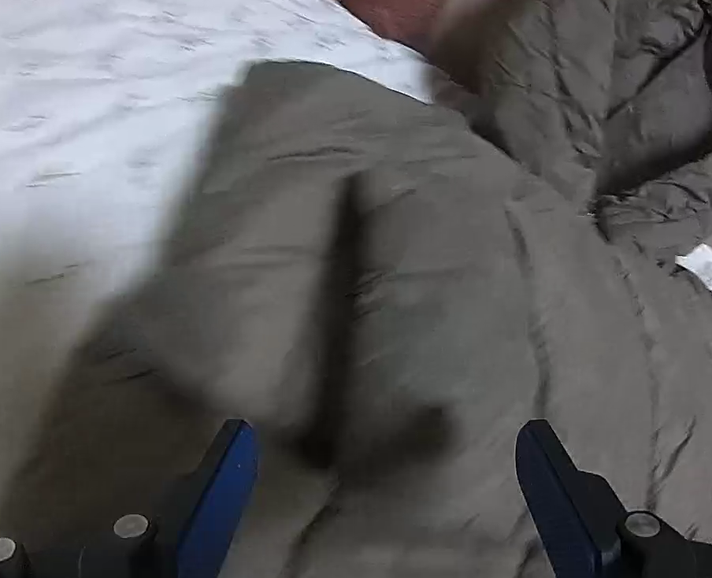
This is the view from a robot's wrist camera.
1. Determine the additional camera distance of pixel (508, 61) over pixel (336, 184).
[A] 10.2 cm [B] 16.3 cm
[A]
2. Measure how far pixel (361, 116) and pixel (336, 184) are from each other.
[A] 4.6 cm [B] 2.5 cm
[A]
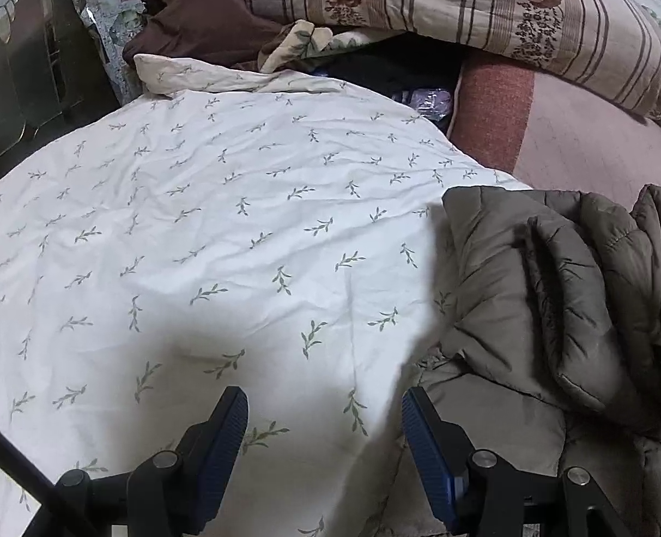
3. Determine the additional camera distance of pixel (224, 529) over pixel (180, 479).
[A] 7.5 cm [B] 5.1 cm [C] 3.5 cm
[B]
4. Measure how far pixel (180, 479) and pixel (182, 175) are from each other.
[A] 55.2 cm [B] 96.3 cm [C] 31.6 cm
[C]
